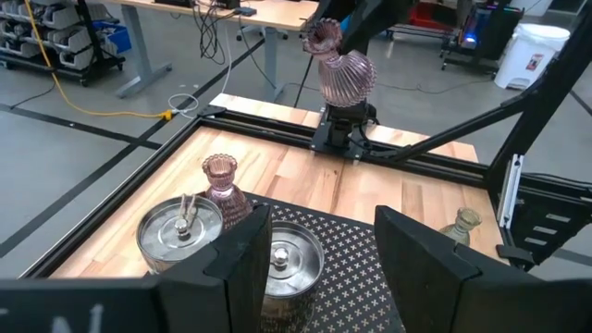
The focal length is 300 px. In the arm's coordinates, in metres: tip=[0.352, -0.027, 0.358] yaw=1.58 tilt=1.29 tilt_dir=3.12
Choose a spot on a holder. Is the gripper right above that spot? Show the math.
Holder: pixel (344, 69)
Where the gripper would land: below the image
Error right in the image ≈ 0.037 m
Error up in the image ≈ 0.220 m
Image right, in the arm's axes = (cos(yaw), sin(yaw)) = (cos(1.58), sin(1.58)) = (-0.009, 1.000)
Image up, in the arm's axes = (-sin(yaw), cos(yaw)) = (-1.000, -0.009)
Move = error right × image right + error up × image up = 0.037 × (-0.009, 1.000) + 0.220 × (-1.000, -0.009) = (-0.220, 0.035) m
Goal = tip + move = (0.352, -0.027) + (-0.220, 0.035) = (0.132, 0.008) m
Distance to move = √((-0.220)² + 0.035²) = 0.223 m
Lined up (within 0.02 m)? 0.223 ≥ 0.02, so no
